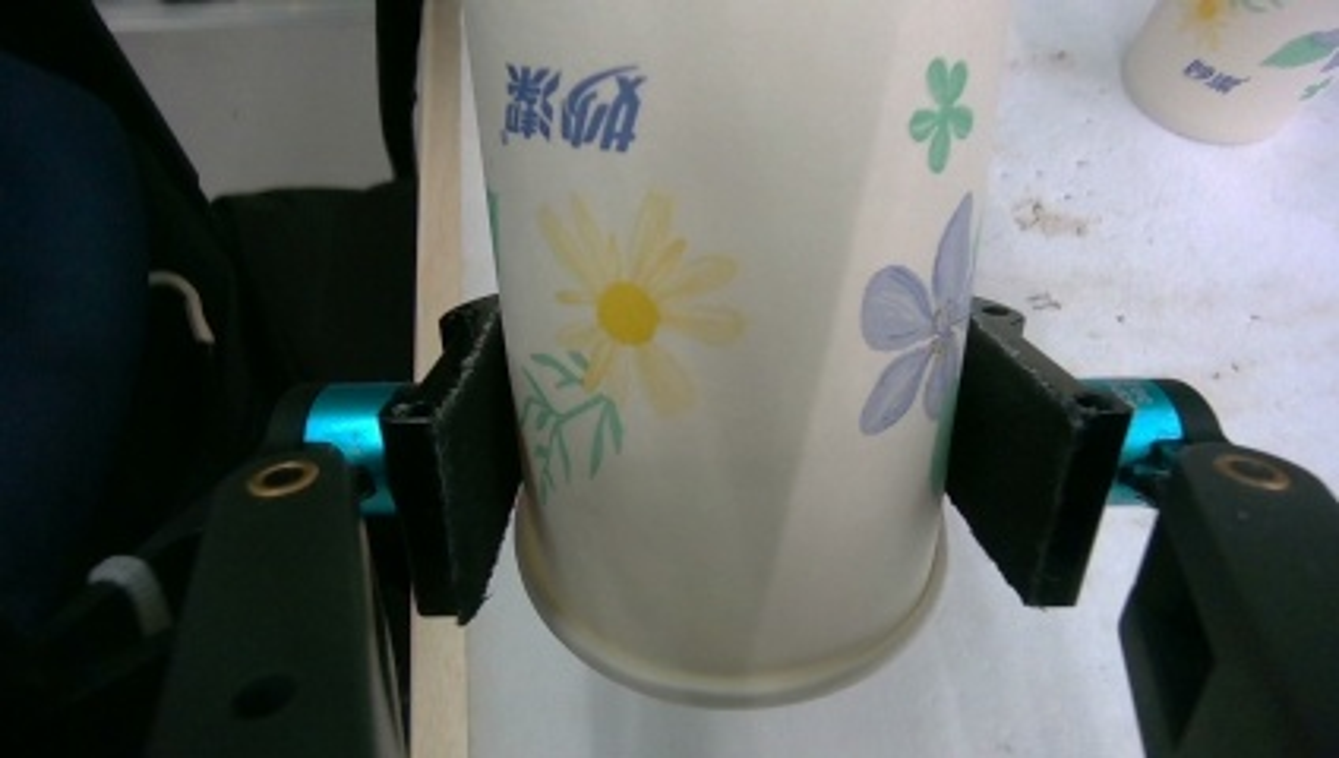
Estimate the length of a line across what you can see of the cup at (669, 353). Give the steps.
Physical size ≈ 5.6 cm
Opposite edges: (506, 353), (961, 353)
Apparent size = 961 − 506 = 455 px
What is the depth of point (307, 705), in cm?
4.7
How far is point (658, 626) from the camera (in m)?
0.087
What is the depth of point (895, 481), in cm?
8.3
